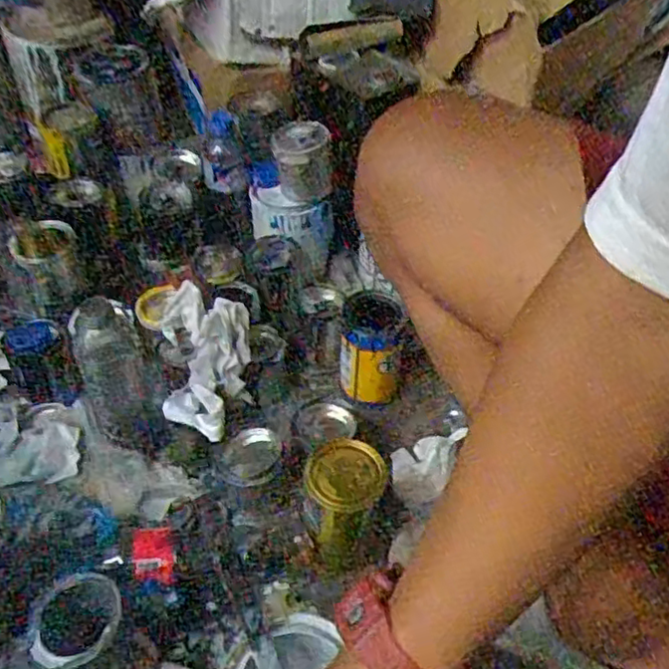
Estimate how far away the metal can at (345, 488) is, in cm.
65.7
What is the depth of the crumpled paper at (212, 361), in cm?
75.5
